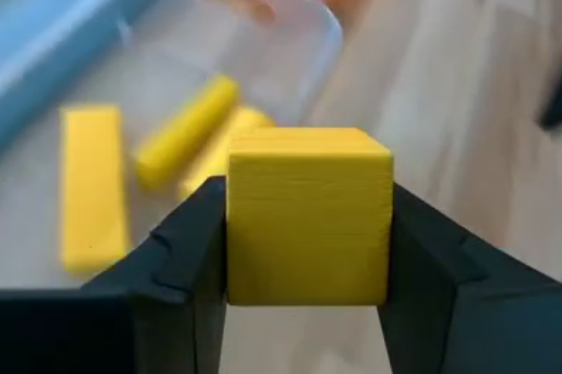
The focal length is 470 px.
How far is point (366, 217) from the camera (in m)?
0.08
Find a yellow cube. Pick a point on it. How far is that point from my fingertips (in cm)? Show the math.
Where the fingertips would meet: pixel (298, 201), depth ≈ 11.0 cm
Yellow cube: pixel (307, 174), depth ≈ 8.2 cm
Ahead = object depth − fingertip depth = 8.2 − 11.0 = -2.8 cm
Right of the fingertips ≈ -0.1 cm
Down from the fingertips ≈ -1.0 cm
Straight-line distance = √(ahead² + right² + down²) = √((-2.8)² + (-0.1)² + (-1.0)²) = 3.0 cm
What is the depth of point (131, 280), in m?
0.06
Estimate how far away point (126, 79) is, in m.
0.30
